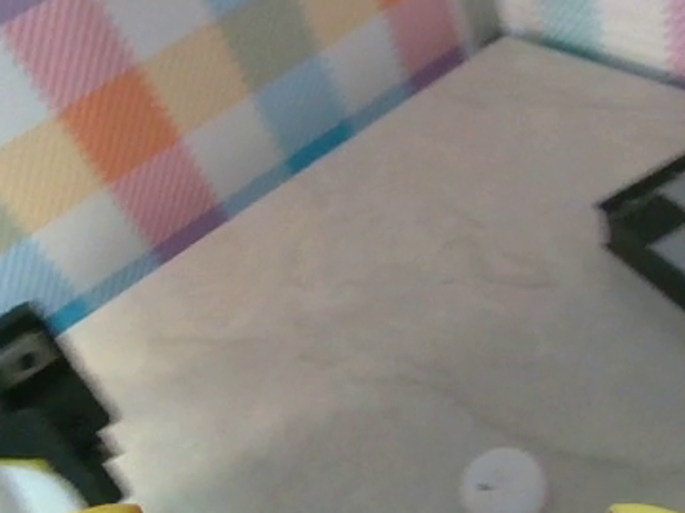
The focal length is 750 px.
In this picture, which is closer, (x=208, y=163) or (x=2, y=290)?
(x=2, y=290)

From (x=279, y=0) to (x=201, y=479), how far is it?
47.3cm

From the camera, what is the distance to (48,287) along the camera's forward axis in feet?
2.491

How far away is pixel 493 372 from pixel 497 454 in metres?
0.077

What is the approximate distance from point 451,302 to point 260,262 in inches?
7.89

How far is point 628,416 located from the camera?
1.475 feet

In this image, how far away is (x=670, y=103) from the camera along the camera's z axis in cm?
65.2

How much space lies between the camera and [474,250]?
60.5 cm

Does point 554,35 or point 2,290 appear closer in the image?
point 2,290

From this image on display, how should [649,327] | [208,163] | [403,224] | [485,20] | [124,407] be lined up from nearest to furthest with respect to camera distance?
[649,327] < [124,407] < [403,224] < [208,163] < [485,20]

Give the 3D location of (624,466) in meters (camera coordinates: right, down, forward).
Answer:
(0.164, 0.122, 0.428)

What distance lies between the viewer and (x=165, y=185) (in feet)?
2.549

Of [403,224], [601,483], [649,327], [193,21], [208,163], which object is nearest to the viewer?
[601,483]

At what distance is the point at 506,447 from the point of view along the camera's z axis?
445 millimetres

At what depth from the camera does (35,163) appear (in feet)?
2.300

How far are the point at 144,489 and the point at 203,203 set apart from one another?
0.347 m

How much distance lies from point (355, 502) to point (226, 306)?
0.811 feet

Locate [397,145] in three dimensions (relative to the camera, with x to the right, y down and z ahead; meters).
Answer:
(0.056, -0.111, 0.755)

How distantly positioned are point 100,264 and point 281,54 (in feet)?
0.939

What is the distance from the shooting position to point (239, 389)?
58.3 centimetres

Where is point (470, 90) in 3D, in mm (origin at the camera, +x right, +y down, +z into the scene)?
(134, -173, 780)

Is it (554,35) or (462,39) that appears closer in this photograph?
(554,35)

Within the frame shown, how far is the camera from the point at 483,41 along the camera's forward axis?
892mm
